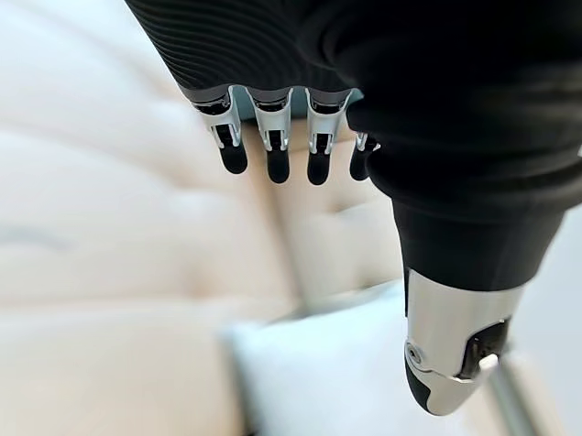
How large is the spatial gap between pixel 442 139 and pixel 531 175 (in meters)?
0.01

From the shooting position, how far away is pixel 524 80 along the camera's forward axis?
0.04 meters

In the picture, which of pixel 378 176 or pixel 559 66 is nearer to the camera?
pixel 559 66

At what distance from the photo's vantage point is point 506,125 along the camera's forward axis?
0.04 metres

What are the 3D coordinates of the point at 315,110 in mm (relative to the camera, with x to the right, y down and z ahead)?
(12, -53, 144)

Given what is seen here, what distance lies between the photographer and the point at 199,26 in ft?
0.22

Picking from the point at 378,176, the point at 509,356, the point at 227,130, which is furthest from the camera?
the point at 509,356

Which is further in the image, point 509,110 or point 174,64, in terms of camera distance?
point 174,64

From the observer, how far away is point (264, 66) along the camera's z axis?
0.08m

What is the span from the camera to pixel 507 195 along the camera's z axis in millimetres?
46

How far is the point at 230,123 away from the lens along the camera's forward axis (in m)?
0.16

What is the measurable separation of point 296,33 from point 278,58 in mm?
18

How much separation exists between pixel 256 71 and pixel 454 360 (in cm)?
9.3

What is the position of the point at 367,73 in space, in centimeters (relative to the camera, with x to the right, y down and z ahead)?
(1.3, -2.5, 5.1)

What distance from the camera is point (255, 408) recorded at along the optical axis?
0.35 metres

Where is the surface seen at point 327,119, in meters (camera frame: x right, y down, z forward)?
(0.019, -0.050, 0.147)

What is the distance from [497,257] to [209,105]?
0.12 metres

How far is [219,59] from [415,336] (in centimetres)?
9.0

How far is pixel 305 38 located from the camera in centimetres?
5.7

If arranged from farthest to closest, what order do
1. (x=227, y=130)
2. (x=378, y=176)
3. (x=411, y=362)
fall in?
(x=227, y=130), (x=411, y=362), (x=378, y=176)

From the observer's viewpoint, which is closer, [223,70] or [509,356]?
[223,70]

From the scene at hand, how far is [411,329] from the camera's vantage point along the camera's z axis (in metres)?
0.07
